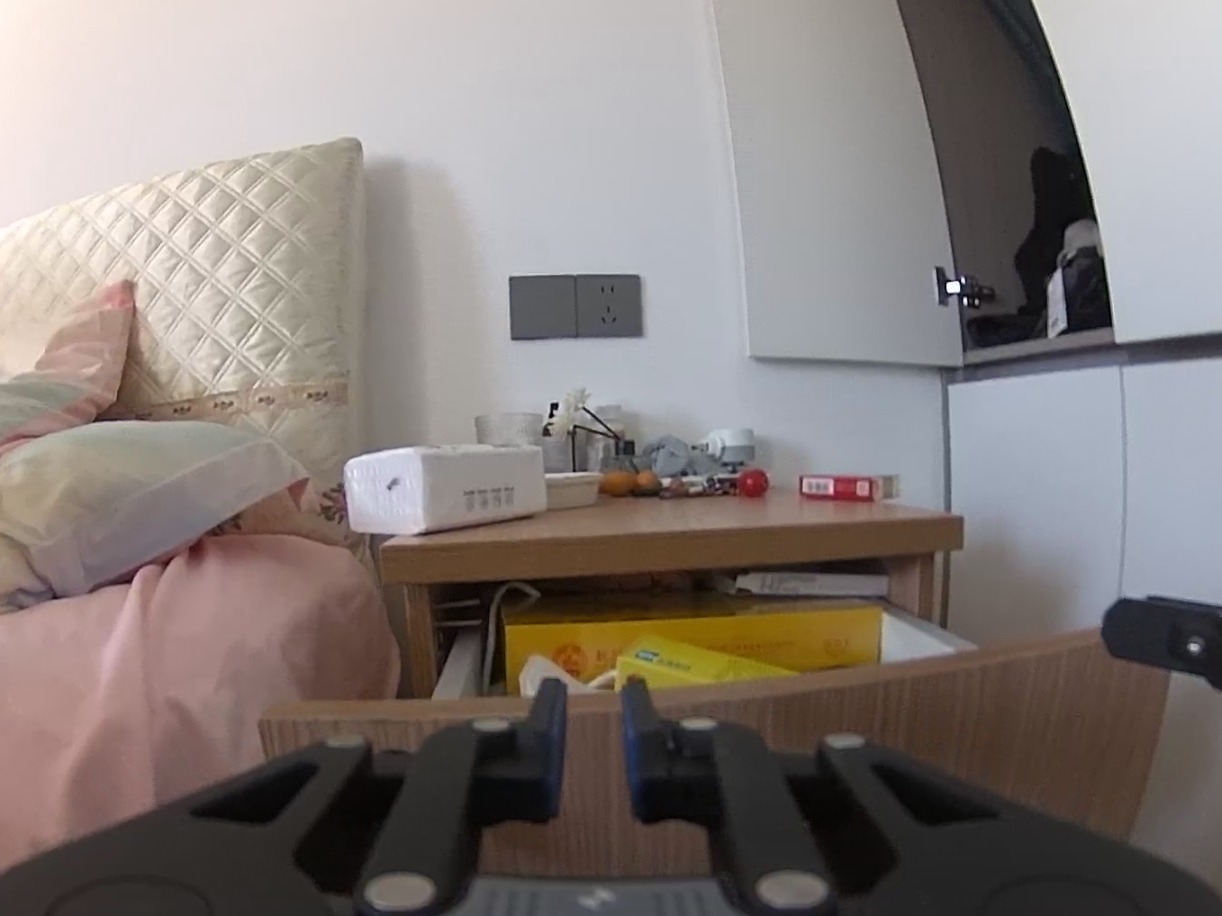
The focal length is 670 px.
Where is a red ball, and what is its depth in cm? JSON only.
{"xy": [753, 480], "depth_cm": 65.9}
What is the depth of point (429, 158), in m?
0.782
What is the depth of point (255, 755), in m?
0.310
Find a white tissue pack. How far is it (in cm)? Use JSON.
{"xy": [446, 500], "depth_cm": 45.0}
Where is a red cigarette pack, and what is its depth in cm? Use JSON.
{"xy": [846, 485], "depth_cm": 58.3}
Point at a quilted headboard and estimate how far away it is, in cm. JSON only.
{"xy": [229, 300], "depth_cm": 64.6}
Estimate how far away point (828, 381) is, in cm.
89.0
